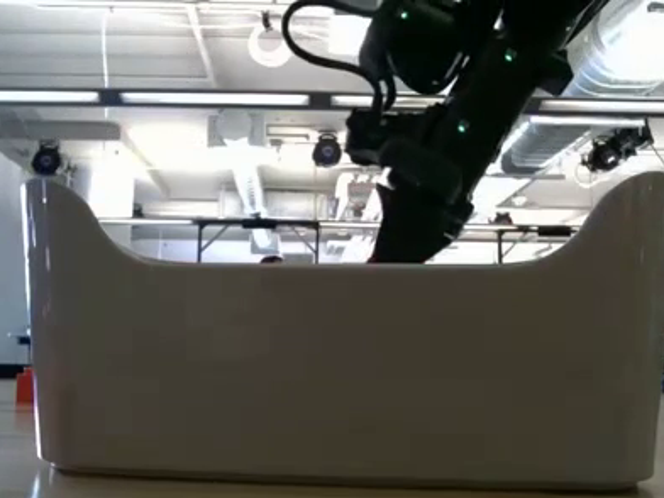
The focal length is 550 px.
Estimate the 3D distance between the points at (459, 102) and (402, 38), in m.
0.07
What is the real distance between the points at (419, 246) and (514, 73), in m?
0.14
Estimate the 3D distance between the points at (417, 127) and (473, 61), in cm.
6.3
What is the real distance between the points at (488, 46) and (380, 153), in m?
0.14
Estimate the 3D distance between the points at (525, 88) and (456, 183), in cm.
12.3
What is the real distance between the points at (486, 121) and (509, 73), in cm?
3.6
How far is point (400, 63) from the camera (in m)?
0.43
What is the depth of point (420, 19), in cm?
41.1
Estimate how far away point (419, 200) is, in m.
0.39
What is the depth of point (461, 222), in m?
0.48
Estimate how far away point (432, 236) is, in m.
0.40
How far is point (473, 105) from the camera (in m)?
0.40
